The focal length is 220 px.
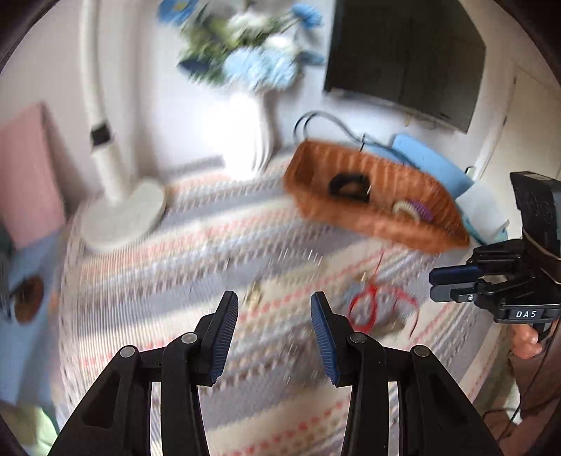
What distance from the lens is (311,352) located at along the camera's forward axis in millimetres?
187

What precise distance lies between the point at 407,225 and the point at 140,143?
451mm

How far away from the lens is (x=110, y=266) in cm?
22.2

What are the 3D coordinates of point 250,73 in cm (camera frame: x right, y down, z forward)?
(-3.3, -21.3, 21.7)

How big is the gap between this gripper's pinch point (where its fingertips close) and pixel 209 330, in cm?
5.4

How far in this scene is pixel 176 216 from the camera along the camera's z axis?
292 millimetres

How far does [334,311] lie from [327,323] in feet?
0.448

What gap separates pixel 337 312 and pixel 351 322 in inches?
0.77

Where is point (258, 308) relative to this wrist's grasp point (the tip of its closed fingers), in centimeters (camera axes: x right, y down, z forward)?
(-1.7, 3.6, 8.5)

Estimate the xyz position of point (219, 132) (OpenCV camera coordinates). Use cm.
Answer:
(-11.1, -21.1, 37.9)

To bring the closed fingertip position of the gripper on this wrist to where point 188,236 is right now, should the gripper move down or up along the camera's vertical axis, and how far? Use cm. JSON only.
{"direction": "up", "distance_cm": 3.8}

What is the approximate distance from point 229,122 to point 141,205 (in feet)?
0.612

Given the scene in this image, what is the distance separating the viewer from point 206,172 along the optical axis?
1.227 ft

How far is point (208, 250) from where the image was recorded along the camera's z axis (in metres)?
0.258

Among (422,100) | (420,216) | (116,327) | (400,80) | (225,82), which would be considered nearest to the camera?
(116,327)

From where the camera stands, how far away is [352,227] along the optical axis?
0.291m

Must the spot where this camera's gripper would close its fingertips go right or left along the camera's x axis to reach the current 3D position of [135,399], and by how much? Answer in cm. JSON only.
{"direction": "left", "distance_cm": 4.6}

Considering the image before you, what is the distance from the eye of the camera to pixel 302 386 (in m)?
0.163

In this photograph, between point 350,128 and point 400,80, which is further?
point 350,128

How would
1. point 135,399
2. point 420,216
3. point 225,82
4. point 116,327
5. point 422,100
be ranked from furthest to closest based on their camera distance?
point 422,100, point 420,216, point 225,82, point 116,327, point 135,399

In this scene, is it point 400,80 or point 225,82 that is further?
point 400,80

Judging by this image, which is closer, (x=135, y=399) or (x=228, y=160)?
(x=135, y=399)

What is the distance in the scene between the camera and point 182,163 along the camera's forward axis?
0.389 metres

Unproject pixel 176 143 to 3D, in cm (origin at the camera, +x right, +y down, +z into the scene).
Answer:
(-19.0, -18.4, 35.6)

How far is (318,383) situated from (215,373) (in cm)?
14.2

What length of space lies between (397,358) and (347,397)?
5.22 inches

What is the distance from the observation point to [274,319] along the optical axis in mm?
209
